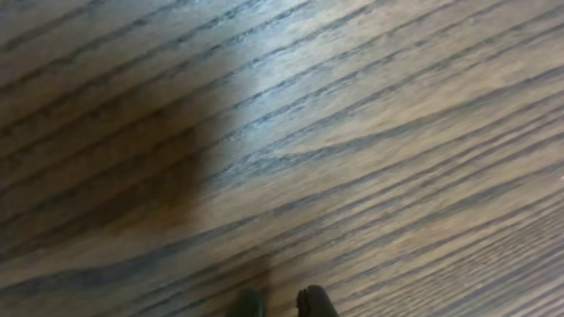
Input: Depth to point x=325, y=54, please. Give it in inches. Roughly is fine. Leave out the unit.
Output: 4
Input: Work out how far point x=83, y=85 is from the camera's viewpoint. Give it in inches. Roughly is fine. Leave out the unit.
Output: 4
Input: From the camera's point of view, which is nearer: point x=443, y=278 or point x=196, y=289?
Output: point x=196, y=289
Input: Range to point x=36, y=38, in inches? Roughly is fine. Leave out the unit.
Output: 4
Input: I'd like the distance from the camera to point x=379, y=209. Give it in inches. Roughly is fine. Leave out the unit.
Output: 5
